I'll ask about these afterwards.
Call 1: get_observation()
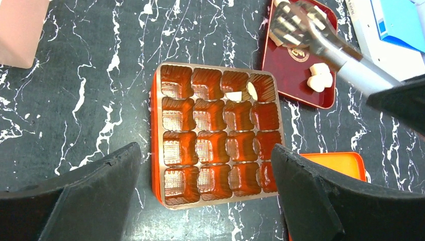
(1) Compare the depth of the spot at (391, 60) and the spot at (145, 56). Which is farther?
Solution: the spot at (391, 60)
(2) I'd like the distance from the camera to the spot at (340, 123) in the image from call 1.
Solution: 17.8 inches
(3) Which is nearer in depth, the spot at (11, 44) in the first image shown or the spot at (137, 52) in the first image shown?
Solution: the spot at (11, 44) in the first image shown
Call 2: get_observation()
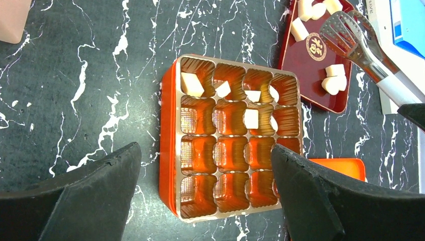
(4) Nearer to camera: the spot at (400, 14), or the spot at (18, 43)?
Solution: the spot at (18, 43)
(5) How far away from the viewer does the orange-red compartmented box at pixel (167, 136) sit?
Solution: 9.7 inches
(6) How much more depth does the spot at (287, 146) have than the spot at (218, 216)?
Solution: 3.1 inches
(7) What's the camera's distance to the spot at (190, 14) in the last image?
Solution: 12.4 inches
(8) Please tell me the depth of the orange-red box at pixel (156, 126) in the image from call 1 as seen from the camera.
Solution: 10.5 inches
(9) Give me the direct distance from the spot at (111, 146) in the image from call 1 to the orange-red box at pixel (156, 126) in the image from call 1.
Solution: 3.1 inches
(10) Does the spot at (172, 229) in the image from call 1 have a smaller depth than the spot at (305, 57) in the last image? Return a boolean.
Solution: true
